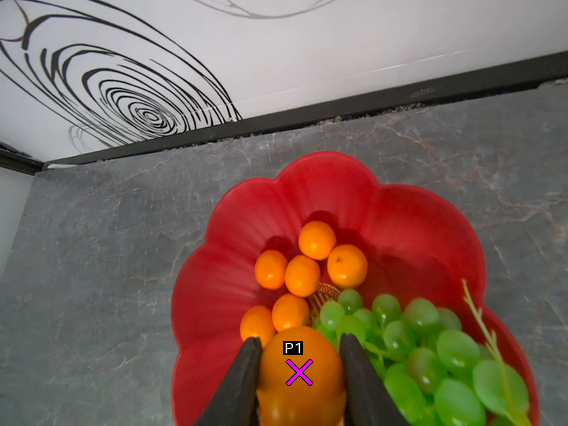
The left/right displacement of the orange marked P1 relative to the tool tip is 1 millimeter right.
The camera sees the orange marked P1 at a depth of 73 millimeters.
